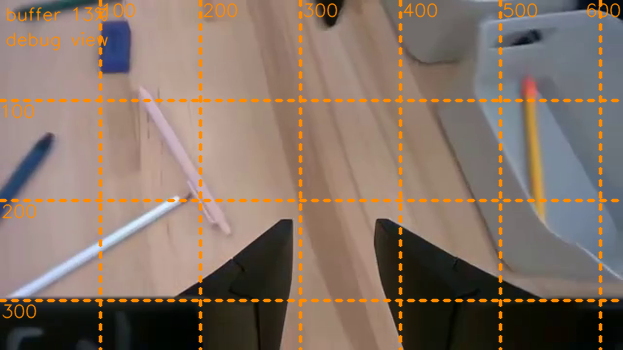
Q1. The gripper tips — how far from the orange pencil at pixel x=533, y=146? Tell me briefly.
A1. The gap is 269 millimeters.

